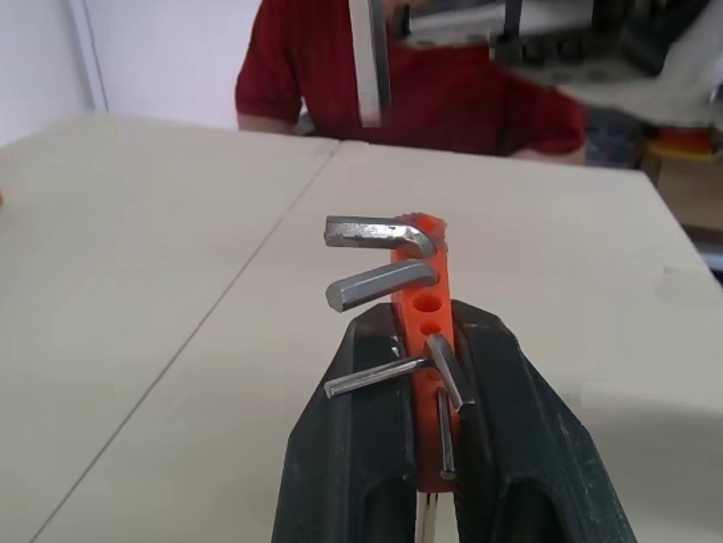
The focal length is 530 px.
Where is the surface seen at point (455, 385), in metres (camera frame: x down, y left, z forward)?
(0.015, -0.012, 0.068)

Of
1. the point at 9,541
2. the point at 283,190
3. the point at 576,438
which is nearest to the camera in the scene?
the point at 576,438

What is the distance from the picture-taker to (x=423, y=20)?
14.6 cm

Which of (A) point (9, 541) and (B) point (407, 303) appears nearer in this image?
(B) point (407, 303)

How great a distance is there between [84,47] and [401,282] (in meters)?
1.009

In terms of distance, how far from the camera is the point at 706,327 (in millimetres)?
375

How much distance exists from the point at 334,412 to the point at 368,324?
17mm

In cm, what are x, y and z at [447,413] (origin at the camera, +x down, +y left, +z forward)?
(1.9, -1.1, 6.9)

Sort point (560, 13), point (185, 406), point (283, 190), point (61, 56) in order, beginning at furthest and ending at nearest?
point (61, 56)
point (283, 190)
point (185, 406)
point (560, 13)

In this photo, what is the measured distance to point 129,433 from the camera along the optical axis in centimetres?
27.3

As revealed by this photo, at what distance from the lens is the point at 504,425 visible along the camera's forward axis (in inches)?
2.46

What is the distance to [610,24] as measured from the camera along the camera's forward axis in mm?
119

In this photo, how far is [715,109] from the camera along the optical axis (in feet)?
0.567

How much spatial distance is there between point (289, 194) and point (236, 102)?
480 mm

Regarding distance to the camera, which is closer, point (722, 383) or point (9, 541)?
point (9, 541)

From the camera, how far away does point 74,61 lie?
0.894 m

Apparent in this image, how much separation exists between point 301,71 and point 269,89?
0.073 meters

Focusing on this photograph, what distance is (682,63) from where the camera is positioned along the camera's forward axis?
14.3cm

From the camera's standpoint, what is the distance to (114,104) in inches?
38.46

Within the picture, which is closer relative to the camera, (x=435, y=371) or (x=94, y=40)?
(x=435, y=371)

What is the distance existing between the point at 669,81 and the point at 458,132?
2.302ft

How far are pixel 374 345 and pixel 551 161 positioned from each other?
2.683ft

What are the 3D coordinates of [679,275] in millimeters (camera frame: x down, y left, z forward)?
(3, -269, 435)
